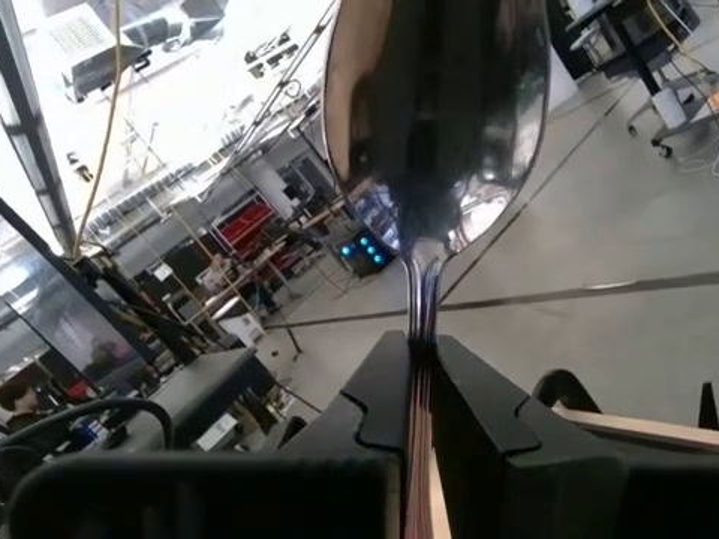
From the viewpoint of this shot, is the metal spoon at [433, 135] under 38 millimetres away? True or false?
False

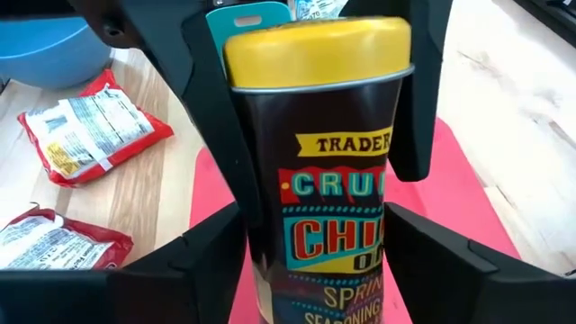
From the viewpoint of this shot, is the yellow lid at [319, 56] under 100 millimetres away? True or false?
True

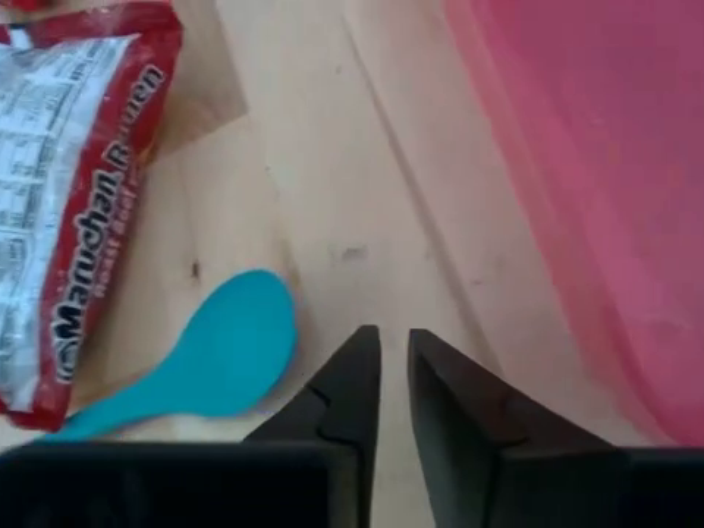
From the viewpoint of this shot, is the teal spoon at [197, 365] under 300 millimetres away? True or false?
True

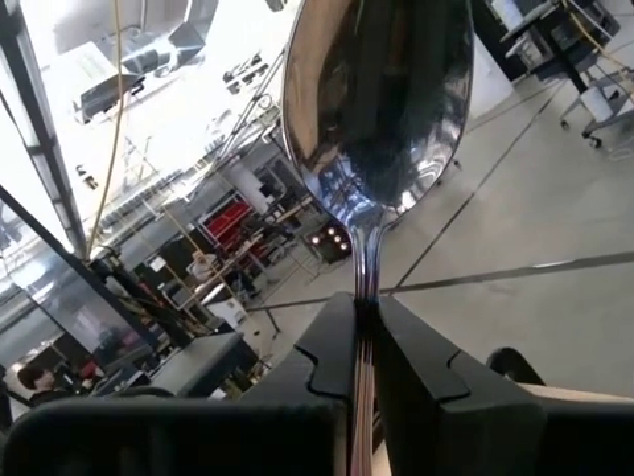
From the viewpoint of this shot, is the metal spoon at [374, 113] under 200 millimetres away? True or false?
True

